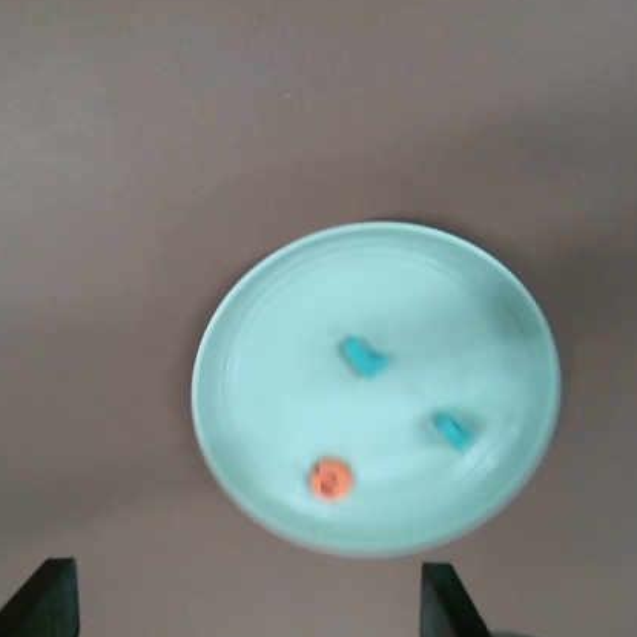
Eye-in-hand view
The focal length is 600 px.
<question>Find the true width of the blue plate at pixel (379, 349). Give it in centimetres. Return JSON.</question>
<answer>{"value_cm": 19.8}</answer>
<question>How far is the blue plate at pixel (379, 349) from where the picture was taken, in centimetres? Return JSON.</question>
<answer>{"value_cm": 33.4}</answer>
